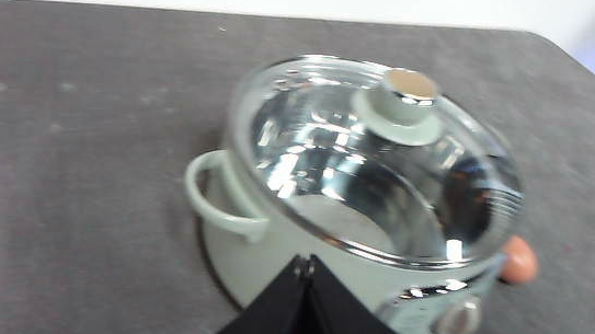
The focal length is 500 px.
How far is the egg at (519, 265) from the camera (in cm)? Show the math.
Real size ≈ 4.4 cm
Endpoints: (517, 283), (523, 239)
Size in pixels = sqrt((523 - 517)^2 + (283 - 239)^2) = 44 px
Distance = focal length * real size / size in pixels = 500 * 4.4 / 44 = 50.0 cm
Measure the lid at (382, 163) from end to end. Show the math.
Real size ≈ 23.6 cm
Endpoints: (230, 128), (522, 195)
Size in pixels = sqrt((522 - 230)^2 + (195 - 128)^2) = 300 px
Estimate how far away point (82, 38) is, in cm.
62.2
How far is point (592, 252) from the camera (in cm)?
58.5
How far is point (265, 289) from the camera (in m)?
0.11
